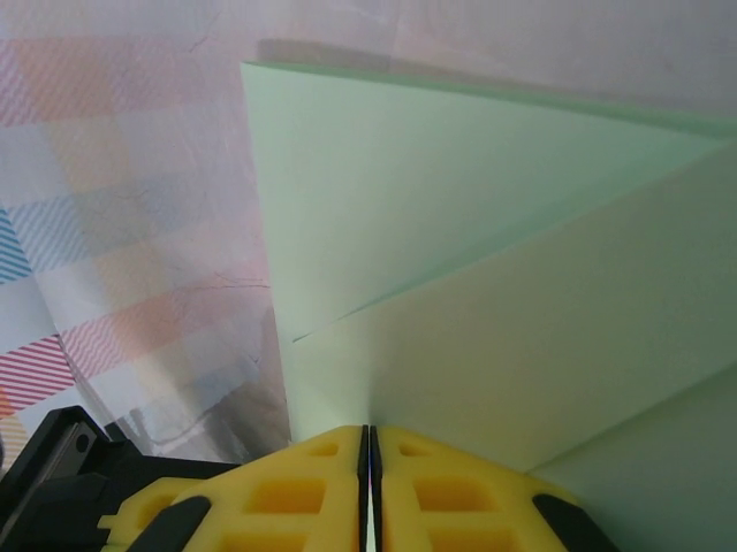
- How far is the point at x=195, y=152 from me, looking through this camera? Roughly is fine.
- 11 cm.
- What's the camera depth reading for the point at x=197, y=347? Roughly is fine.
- 16 cm.
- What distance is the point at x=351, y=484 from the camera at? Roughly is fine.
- 7 cm.
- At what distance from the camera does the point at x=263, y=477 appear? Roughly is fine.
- 7 cm.
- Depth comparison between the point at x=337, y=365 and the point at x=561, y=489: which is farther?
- The point at x=337, y=365.
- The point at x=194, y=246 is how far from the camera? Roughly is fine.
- 13 cm.
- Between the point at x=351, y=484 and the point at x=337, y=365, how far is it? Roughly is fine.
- 3 cm.
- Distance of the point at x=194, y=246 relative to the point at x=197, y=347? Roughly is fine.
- 5 cm.
